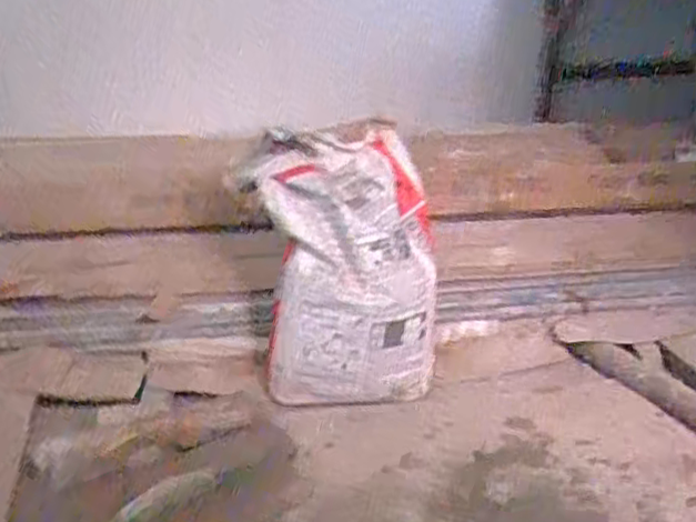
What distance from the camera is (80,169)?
1.300 m

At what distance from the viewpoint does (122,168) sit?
1.266 m

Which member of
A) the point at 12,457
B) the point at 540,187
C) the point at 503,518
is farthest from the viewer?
the point at 540,187

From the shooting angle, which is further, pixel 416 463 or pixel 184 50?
pixel 184 50

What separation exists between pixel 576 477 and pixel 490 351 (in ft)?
0.844

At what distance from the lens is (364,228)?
0.944 meters

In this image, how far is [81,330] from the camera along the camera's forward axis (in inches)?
42.83

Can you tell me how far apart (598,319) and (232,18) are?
734mm

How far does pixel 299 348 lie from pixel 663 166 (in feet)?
2.503

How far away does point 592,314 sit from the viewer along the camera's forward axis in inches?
47.44

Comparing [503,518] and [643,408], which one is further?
[643,408]

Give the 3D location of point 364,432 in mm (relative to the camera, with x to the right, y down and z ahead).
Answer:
(24, 246, 1061)

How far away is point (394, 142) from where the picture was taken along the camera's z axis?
0.946m

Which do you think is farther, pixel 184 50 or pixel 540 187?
pixel 540 187

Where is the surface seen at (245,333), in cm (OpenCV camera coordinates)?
(-15.5, 11.0, 112.2)

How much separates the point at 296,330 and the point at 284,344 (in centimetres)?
3.5

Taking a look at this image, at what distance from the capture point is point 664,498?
2.993 ft

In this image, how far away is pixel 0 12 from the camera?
127.5 centimetres

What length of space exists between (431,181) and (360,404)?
501 millimetres

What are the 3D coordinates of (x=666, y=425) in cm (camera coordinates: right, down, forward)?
(43.6, 22.6, 101.7)

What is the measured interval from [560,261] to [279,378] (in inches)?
21.94

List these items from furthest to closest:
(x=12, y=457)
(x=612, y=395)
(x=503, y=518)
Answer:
(x=612, y=395)
(x=12, y=457)
(x=503, y=518)

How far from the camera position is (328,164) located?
1.006 m
